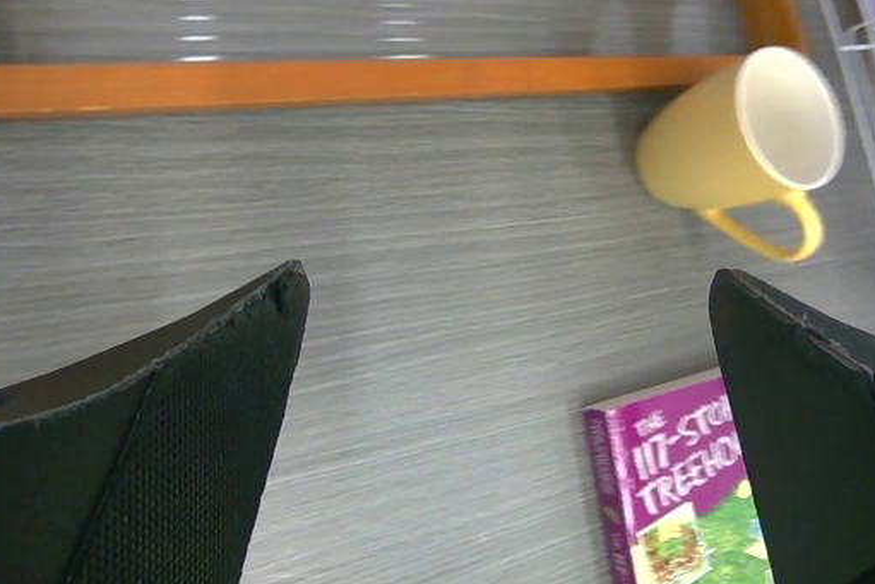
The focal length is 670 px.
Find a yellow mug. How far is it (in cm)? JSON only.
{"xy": [754, 151], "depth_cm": 34.1}
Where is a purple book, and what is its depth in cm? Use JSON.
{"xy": [682, 524], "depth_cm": 36.3}
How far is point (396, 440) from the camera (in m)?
0.322
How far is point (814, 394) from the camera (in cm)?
9.8
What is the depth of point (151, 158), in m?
0.295
